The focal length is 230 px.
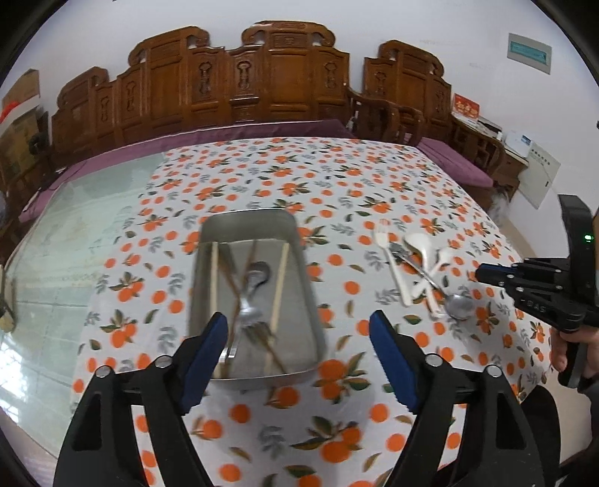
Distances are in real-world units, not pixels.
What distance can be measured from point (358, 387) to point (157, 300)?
26.1 cm

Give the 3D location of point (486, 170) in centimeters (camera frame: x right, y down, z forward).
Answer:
(113.8, -51.3, 97.7)

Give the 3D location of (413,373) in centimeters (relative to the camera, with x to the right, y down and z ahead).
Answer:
(4.3, 4.5, 7.1)

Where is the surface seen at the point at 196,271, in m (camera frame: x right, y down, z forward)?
(-0.110, 0.017, 0.231)

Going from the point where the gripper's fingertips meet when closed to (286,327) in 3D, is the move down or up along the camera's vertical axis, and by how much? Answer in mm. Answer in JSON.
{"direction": "down", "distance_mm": 45}

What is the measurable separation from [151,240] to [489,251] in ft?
2.108

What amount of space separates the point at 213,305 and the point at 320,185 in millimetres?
316

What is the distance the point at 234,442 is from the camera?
0.157 m

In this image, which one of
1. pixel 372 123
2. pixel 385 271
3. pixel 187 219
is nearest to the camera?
pixel 385 271

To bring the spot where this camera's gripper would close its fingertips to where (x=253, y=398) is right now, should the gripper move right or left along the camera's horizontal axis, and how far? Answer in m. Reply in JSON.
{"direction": "left", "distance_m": 0.044}

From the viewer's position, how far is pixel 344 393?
199mm

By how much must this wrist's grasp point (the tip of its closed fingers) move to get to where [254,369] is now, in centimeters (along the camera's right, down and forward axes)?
(-4.5, 8.2, 8.1)

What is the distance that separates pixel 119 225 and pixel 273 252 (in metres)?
0.323

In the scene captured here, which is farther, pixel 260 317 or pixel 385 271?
pixel 385 271

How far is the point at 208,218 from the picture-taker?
28.1cm

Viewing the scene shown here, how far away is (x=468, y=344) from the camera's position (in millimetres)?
230

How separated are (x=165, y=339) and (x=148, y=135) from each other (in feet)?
4.390

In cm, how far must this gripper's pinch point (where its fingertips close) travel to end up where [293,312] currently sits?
13.2

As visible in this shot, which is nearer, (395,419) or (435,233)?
(395,419)

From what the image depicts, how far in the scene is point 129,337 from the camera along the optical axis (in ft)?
0.701

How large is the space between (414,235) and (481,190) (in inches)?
40.99

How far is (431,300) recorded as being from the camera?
0.273 m

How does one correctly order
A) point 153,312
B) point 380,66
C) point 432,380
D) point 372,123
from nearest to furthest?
point 432,380 < point 153,312 < point 372,123 < point 380,66

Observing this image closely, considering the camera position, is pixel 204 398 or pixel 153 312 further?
pixel 153 312

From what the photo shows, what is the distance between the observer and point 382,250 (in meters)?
0.337

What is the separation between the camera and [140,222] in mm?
351

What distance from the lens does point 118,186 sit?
0.446m
